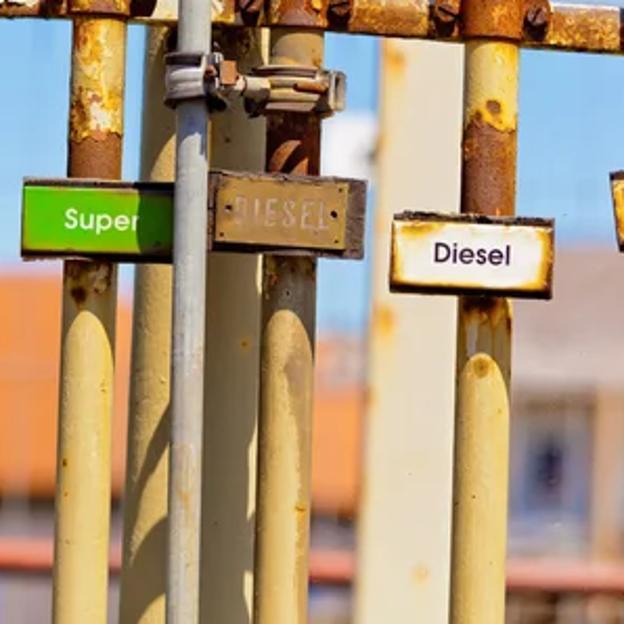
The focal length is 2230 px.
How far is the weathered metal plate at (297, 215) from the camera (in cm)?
372.5
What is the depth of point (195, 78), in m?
3.580
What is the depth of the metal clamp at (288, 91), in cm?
374.2
